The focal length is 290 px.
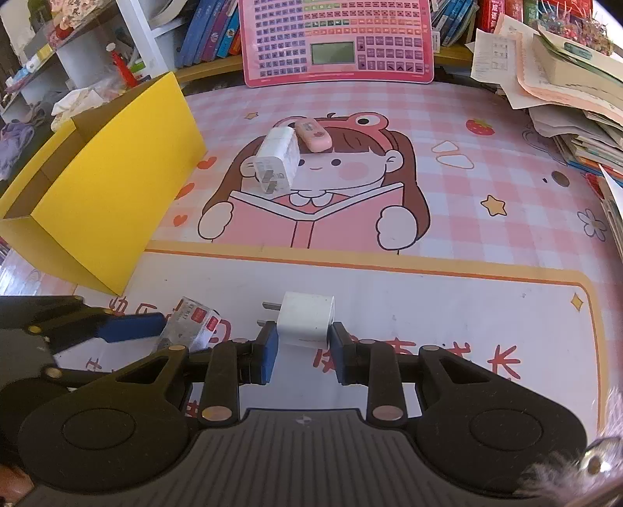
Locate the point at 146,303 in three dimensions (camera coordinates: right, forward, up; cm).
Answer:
(-13.5, 22.4, -3.8)

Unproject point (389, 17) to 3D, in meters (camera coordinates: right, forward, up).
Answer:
(0.133, 0.314, 0.367)

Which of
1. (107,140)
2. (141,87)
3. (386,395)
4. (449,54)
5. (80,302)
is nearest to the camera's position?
(386,395)

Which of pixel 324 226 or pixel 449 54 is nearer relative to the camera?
pixel 324 226

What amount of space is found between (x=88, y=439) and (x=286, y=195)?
246mm

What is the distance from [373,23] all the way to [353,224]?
0.35 metres

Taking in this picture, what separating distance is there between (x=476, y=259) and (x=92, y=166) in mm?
312

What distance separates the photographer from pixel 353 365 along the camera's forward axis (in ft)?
0.31

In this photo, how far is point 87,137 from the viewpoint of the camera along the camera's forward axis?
0.34 metres

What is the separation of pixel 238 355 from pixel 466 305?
154mm

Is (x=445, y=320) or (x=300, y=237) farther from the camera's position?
(x=300, y=237)

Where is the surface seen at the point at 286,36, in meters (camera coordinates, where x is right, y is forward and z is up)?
(-0.026, 0.376, 0.365)

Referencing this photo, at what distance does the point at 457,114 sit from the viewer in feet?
0.99

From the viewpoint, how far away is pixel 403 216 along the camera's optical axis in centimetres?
22.5

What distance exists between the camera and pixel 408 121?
0.994 feet

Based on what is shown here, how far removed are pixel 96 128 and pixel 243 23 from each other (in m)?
0.30

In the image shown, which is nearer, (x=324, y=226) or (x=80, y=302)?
(x=80, y=302)

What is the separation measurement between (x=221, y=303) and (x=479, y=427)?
192 millimetres

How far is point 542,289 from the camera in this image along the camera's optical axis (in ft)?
0.53

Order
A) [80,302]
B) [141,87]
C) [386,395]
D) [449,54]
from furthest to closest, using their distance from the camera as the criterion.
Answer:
[449,54], [141,87], [80,302], [386,395]

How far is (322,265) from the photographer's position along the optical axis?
0.699 feet

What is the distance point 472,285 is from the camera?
0.591ft

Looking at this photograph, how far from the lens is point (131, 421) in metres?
0.05
